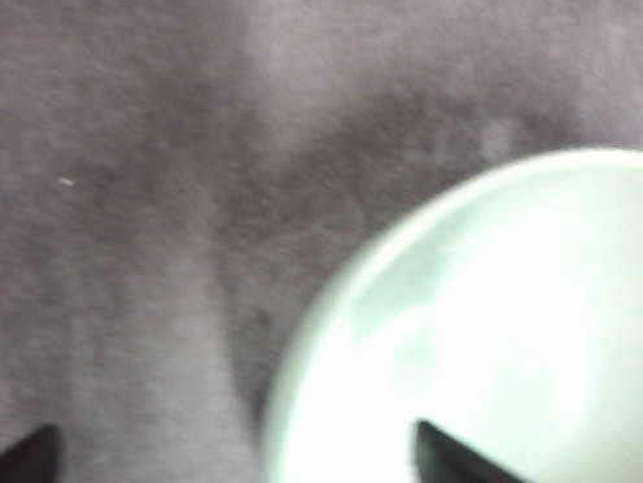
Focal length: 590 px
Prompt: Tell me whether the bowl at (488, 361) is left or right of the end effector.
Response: Right

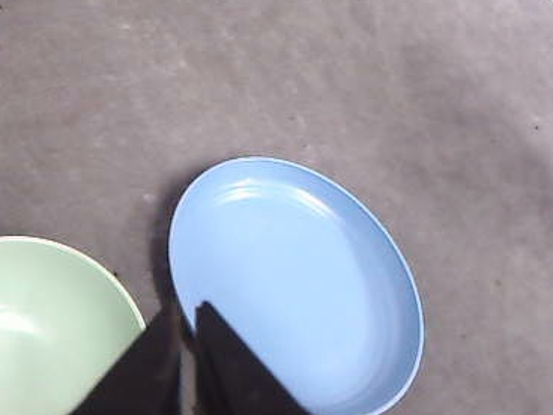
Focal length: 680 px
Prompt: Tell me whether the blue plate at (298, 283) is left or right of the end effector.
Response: Right

